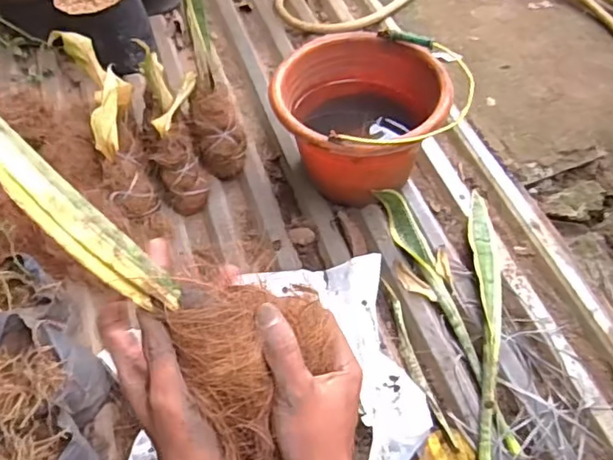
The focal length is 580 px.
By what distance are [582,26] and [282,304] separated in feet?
4.074

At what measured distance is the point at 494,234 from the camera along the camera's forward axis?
95.3 cm

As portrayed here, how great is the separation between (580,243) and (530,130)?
0.259 m

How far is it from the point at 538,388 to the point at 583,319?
14.1 cm

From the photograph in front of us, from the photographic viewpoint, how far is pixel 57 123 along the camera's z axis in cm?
105.3

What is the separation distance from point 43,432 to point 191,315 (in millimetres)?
438

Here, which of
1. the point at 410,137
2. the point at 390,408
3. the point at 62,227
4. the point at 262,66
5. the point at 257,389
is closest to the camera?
the point at 62,227

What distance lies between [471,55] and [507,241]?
1.499ft

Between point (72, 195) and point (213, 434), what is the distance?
180 millimetres

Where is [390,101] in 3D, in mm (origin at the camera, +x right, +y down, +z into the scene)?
(150, -230, 1034)

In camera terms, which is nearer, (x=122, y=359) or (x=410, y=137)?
(x=122, y=359)

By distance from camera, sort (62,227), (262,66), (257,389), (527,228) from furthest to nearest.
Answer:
(262,66) → (527,228) → (257,389) → (62,227)

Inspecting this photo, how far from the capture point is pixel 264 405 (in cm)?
38.0

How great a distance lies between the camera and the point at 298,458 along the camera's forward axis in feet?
1.230

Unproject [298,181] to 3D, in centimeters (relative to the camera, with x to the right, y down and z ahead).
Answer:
(-1.5, -8.7, 104.8)

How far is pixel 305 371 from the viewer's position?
388 mm

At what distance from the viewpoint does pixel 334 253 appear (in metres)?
0.951

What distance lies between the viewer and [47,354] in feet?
2.423

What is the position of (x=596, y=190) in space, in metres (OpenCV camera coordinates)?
(0.538, -0.073, 1.044)

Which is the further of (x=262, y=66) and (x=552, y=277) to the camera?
(x=262, y=66)

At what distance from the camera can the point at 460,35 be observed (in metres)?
1.293

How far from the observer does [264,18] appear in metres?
1.327

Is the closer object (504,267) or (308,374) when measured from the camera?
(308,374)
